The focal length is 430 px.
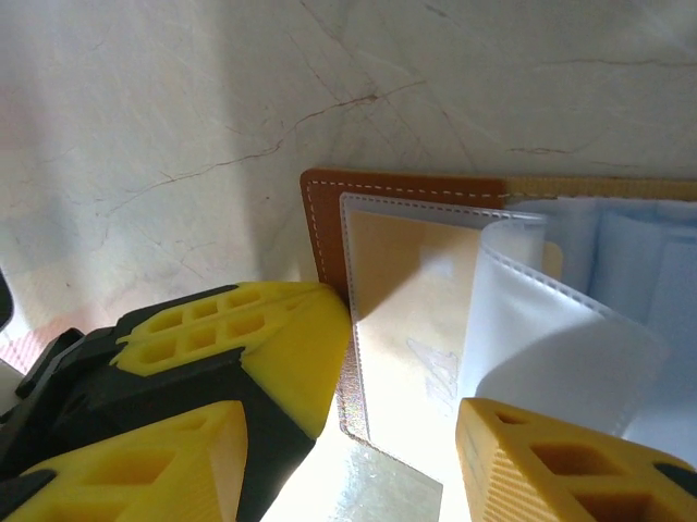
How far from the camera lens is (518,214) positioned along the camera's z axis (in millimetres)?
91

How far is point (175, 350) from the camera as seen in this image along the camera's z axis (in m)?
0.11

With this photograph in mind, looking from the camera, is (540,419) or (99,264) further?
(99,264)

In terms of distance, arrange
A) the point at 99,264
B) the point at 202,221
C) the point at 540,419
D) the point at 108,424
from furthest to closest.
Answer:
the point at 99,264 > the point at 202,221 > the point at 108,424 > the point at 540,419

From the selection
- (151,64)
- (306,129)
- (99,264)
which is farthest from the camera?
(99,264)

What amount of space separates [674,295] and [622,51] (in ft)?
0.15

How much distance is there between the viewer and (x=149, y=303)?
225mm

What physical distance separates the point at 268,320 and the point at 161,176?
88mm

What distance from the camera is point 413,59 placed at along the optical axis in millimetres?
94

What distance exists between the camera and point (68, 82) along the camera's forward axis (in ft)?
0.58

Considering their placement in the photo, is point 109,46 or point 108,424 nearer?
point 108,424

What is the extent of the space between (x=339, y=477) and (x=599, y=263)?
0.511 feet

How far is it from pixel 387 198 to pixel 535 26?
0.158 feet

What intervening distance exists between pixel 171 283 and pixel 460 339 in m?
0.14

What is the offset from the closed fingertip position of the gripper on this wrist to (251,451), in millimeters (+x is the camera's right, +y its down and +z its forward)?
(-25, 14, 17)

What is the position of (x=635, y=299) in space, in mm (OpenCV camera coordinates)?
(57, 7, 83)

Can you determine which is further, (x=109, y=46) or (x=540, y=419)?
(x=109, y=46)

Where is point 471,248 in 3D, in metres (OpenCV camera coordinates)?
(0.029, -0.003, 0.099)

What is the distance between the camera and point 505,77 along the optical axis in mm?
86

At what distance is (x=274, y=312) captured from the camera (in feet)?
0.40

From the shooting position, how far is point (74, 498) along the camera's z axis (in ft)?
0.19

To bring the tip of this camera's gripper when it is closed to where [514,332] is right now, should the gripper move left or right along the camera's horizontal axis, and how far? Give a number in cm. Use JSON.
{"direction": "right", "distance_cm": 3.8}

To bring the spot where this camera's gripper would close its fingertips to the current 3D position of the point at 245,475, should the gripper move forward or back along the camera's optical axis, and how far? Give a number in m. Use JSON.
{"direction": "forward", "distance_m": 0.019}

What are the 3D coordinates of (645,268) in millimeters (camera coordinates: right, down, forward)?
(57, 1, 81)

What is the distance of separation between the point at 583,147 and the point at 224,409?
0.09m

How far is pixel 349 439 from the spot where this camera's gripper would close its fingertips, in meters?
0.09

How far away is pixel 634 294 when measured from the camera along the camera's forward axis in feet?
0.27
